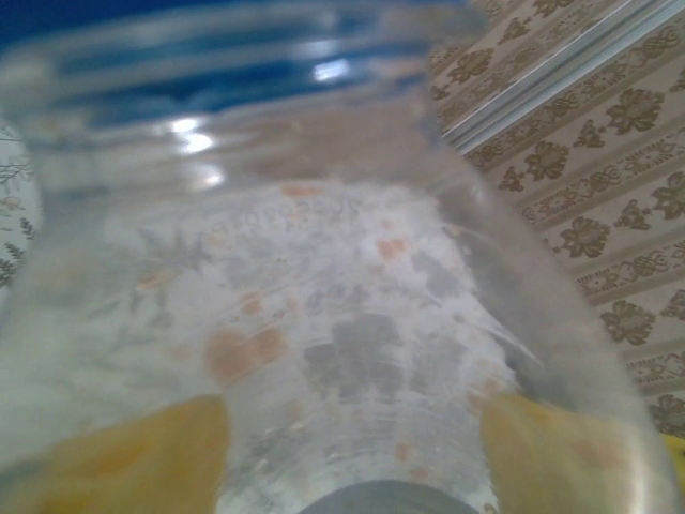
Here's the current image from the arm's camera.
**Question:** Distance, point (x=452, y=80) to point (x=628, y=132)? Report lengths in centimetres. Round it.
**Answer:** Around 27 centimetres, point to point.

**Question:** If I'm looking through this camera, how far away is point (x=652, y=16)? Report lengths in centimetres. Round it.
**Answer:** 57 centimetres from the camera.

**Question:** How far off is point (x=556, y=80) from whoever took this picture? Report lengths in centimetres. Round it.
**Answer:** 66 centimetres or so.

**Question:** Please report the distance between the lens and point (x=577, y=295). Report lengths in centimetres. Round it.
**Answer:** I'd estimate 66 centimetres.

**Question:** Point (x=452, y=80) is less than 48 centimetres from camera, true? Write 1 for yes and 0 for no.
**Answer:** 0

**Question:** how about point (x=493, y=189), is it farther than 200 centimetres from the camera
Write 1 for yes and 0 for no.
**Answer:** 0

